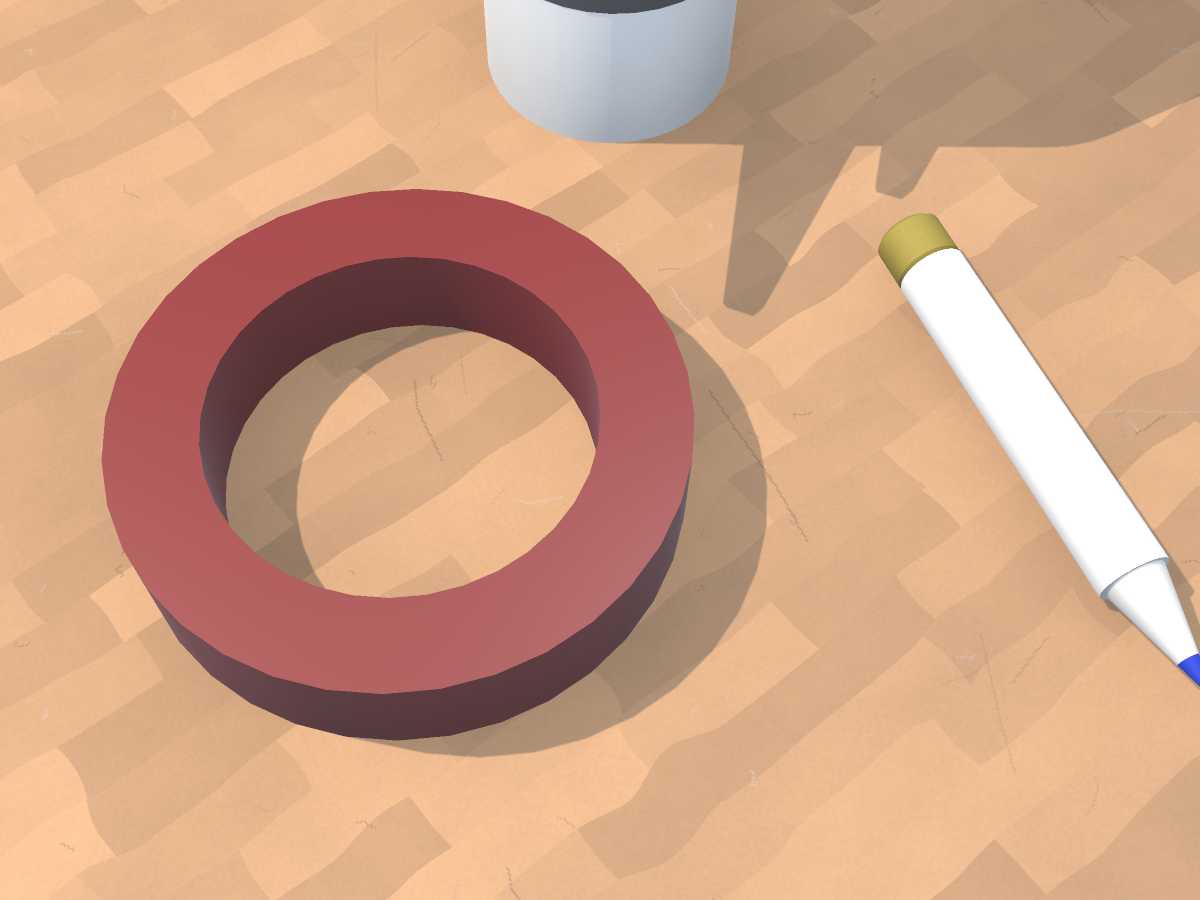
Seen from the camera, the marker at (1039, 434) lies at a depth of 0.286 meters.
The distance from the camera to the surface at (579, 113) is 0.334 meters.
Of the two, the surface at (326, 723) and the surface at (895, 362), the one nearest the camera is the surface at (326, 723).
